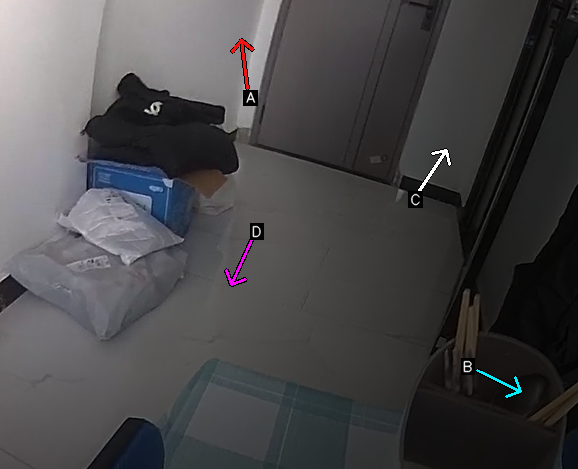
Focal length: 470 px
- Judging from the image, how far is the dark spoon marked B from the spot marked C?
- Approximately 2.31 m
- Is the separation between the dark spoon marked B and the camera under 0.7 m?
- Yes
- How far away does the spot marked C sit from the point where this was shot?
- Approximately 2.43 m
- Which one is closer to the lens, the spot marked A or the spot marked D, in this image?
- The spot marked D
